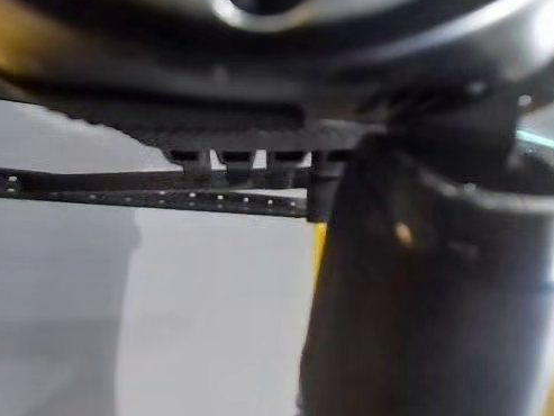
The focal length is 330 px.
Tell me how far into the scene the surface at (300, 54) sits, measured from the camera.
4.7 cm
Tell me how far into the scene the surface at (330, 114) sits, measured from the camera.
5.6 cm
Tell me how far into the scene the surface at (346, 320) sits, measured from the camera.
5.8 cm
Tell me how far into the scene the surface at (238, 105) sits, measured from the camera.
5.6 cm
